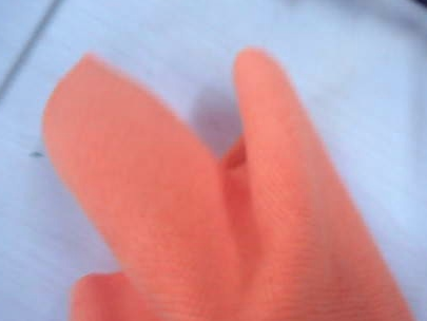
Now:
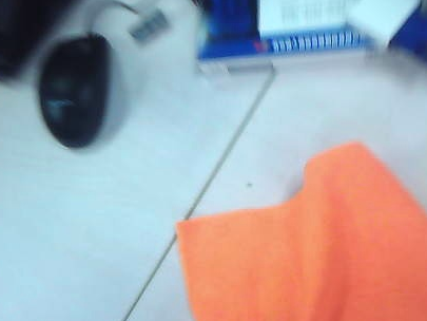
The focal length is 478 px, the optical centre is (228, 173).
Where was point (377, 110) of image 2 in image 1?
[244, 32]
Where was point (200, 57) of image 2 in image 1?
out of view
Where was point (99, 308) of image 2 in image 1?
out of view
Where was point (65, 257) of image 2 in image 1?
out of view
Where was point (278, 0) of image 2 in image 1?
out of view
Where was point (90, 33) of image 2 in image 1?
out of view
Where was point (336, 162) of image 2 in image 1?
[167, 121]
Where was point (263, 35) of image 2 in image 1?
out of view
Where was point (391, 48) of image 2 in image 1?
out of view
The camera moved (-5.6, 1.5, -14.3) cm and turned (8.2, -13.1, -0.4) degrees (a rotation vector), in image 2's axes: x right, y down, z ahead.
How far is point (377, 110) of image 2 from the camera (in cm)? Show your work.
Same point in image 1: (244, 32)
Lens distortion: small
With the camera's turn undone = (244, 32) rotated by (-8.2, 13.1, 0.4) degrees = (355, 101)
Parallax in x = 355 - 377 = -22 px
Pixels from centre = 355 - 228 = 127 px
Depth = (focal length * move right - pixels from centre * move ahead) / parallax = (478 * (-5.6) - 127 * (-14.3)) / (-22) = (-2676.8 - (-1816.1)) / (-22) = -860.7 / (-22) = 39.1 cm
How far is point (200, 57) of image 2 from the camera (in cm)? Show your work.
Same point in image 1: out of view, so can't triangulate
Depth by eye ~ 41.1 cm
